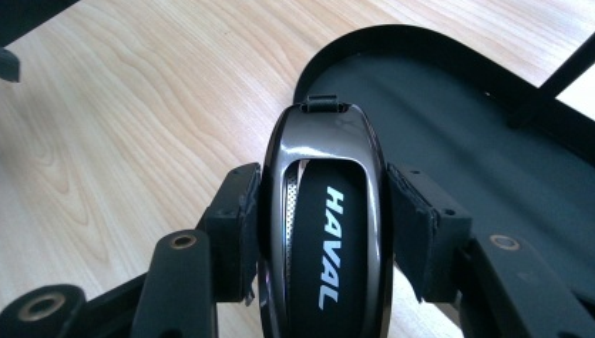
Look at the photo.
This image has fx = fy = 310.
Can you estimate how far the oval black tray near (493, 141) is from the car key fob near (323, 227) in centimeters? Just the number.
21.6
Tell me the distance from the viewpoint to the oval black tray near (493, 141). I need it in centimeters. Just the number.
24.2
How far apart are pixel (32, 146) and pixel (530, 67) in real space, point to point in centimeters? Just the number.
45.9
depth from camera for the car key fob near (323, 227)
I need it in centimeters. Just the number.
8.8
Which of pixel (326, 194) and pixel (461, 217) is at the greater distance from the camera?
pixel (326, 194)
